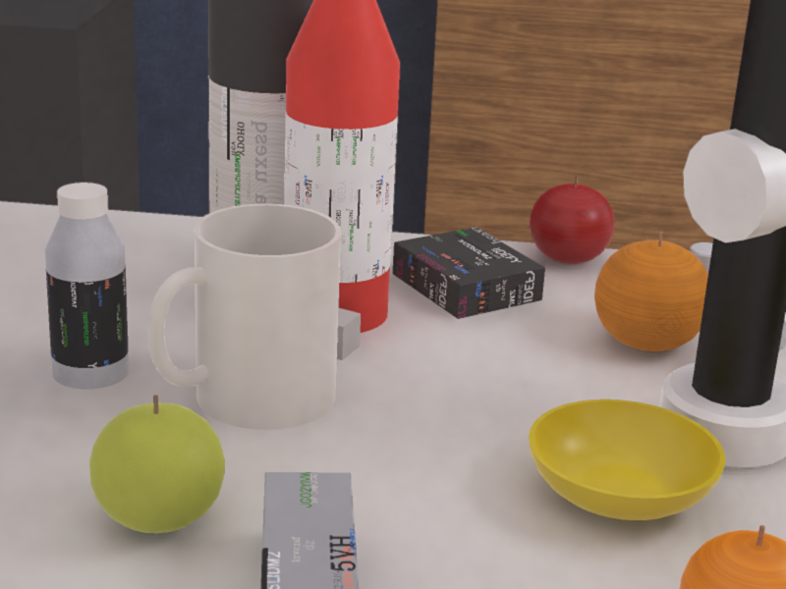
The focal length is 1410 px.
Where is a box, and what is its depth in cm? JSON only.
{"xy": [468, 272], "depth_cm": 103.0}
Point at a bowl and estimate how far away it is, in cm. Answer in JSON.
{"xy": [626, 457], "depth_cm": 84.0}
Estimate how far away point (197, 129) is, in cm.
307.3
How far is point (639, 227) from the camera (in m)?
2.899
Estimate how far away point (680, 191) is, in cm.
286.1
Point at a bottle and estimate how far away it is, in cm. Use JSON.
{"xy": [86, 292], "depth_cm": 87.2}
